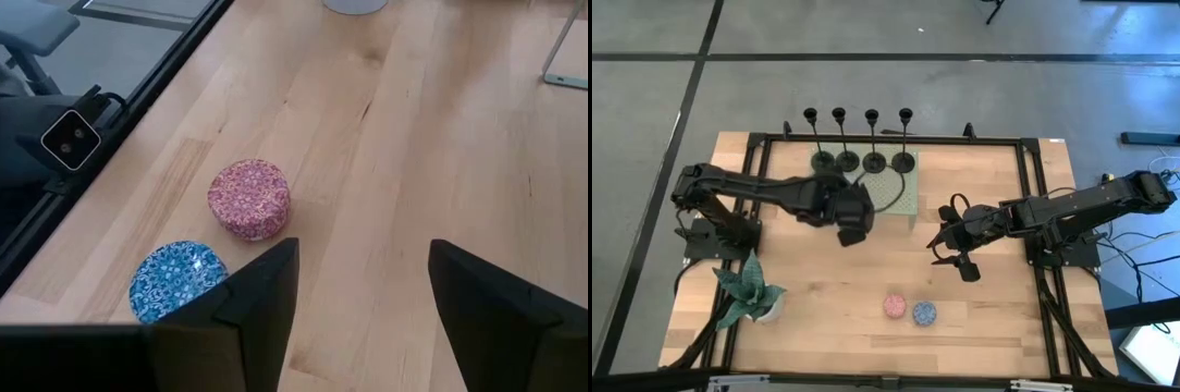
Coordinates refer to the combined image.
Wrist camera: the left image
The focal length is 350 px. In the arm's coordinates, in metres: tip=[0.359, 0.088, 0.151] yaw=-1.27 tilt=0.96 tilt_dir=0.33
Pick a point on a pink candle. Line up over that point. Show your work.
Pink candle: at (249, 200)
Going straight down, the gripper lands at: (358, 353)
Error right in the picture ≈ -0.080 m
Error up in the picture ≈ 0.101 m
Picture right, in the arm's axes = (cos(yaw), sin(yaw)) = (cos(-1.27), sin(-1.27)) = (0.296, -0.955)
Picture up, in the arm's axes = (-sin(yaw), cos(yaw)) = (0.955, 0.296)
Move = error right × picture right + error up × picture up = -0.080 × (0.296, -0.955) + 0.101 × (0.955, 0.296) = (0.073, 0.106) m
Target = tip + move = (0.359, 0.088) + (0.073, 0.106) = (0.432, 0.194) m
Length of the move = √(0.073² + 0.106²) = 0.129 m
Lined up already (within 0.02 m)? 0.129 ≥ 0.02, so no
